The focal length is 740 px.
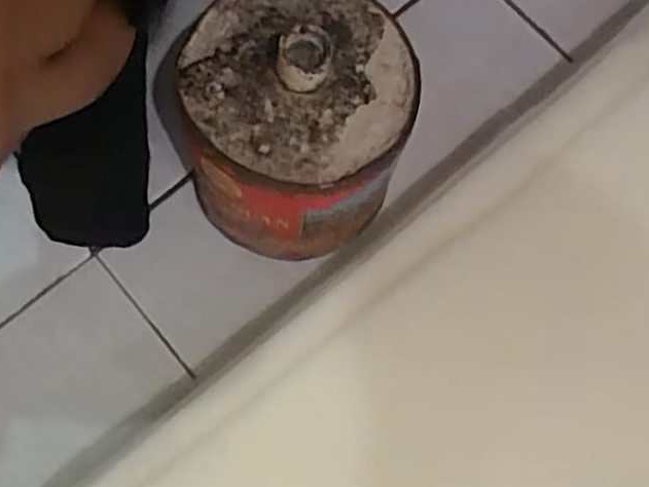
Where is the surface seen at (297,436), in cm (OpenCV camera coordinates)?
(-1.8, 12.7, 48.8)

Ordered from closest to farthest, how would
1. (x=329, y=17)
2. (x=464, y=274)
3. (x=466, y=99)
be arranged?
1. (x=329, y=17)
2. (x=464, y=274)
3. (x=466, y=99)

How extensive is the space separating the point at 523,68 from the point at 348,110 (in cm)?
24.7

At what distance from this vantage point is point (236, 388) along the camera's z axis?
0.497 metres

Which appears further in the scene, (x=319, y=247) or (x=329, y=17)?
(x=319, y=247)

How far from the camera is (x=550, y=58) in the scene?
626mm

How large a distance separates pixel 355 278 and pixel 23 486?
0.281 meters

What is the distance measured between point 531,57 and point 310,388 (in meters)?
0.336

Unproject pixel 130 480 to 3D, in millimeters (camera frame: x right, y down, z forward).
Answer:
(-127, 154, 472)

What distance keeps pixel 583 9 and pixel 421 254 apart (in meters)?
0.281

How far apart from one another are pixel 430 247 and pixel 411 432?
0.124 meters

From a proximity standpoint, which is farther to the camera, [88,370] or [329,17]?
[88,370]

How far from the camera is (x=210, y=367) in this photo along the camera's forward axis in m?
0.547

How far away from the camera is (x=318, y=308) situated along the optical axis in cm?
51.2

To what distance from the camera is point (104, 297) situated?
0.556 metres

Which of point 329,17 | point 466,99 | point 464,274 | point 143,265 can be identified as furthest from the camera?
point 466,99

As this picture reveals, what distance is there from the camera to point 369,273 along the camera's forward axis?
0.514 metres

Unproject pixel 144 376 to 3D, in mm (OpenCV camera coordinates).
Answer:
(-135, 100, 544)

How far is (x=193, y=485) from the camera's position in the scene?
1.564ft

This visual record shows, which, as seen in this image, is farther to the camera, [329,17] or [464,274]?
[464,274]

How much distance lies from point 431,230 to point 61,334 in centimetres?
28.6

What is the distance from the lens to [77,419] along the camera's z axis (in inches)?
20.92

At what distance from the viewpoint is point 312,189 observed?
429 mm
